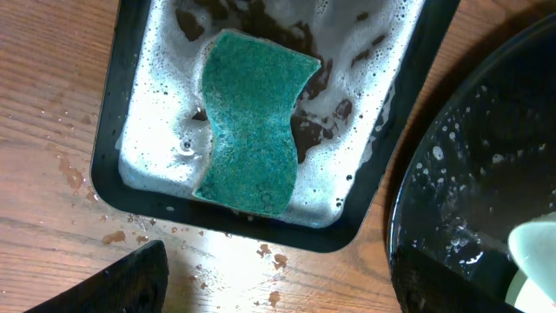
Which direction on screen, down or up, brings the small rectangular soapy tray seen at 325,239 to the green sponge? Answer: Up.
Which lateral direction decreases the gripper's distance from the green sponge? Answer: Left.
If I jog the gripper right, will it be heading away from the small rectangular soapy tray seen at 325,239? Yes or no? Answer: No.
